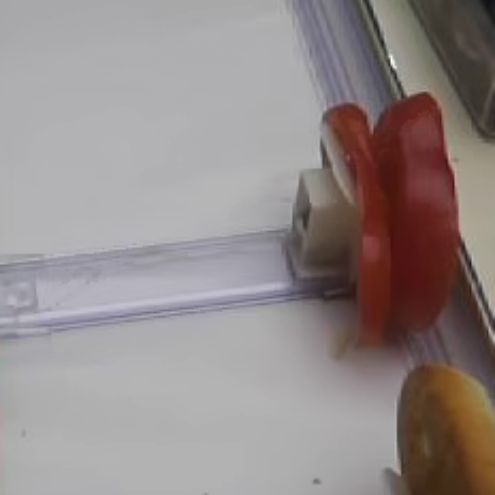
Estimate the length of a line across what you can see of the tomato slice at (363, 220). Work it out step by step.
Physical span ≈ 8.5 cm
Edges: (342, 104), (384, 337)
Span in pixels = √((384 − 342)² + (337 − 104)²) = 237 px
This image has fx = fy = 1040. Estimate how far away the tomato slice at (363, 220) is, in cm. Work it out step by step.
Distance from the camera = focal length × physical span / span in pixels = 1040 × 8.5 / 237 = 37.3 cm
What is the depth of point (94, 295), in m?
0.405
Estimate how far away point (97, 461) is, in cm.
36.5
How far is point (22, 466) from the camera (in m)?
0.366
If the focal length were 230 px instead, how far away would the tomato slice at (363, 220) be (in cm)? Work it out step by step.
Distance from the camera = focal length × physical span / span in pixels = 230 × 8.5 / 237 = 8.2 cm
